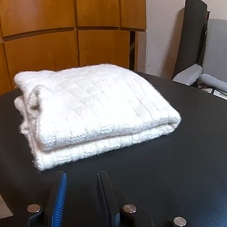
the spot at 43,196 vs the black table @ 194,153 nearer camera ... the spot at 43,196
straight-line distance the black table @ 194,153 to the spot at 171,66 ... 1.18 m
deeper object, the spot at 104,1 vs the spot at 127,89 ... the spot at 104,1
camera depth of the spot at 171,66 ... 1.26 m
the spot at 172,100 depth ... 0.38 m
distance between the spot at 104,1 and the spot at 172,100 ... 0.73 m
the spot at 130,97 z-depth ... 0.24 m
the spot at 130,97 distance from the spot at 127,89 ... 0.02 m
